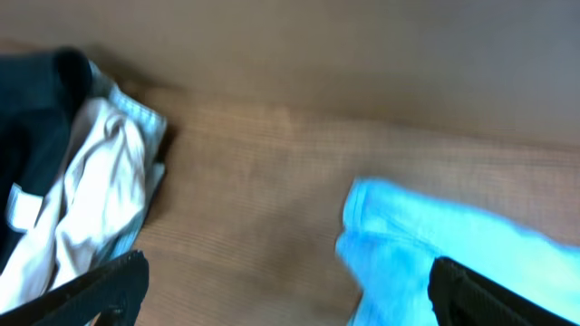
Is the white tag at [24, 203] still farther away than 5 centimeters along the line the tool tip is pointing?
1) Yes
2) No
1)

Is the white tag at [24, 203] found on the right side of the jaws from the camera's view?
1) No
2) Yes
1)

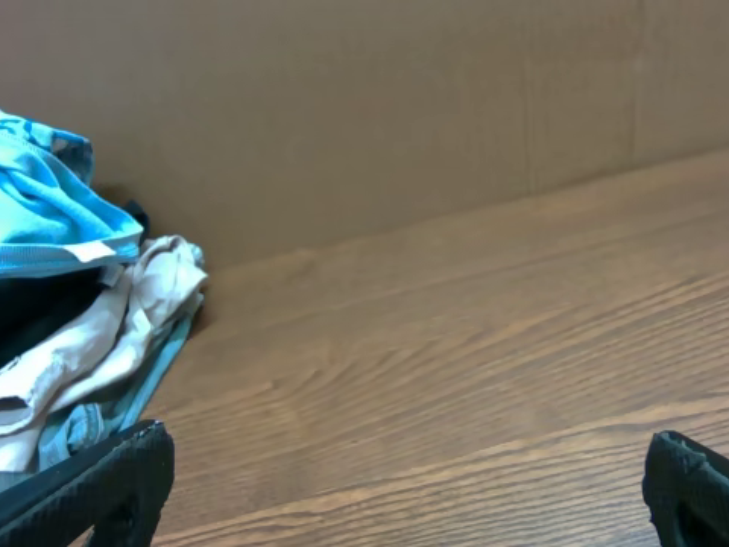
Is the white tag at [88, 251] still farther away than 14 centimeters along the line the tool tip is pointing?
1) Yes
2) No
1)

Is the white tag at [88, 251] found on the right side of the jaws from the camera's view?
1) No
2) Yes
1)

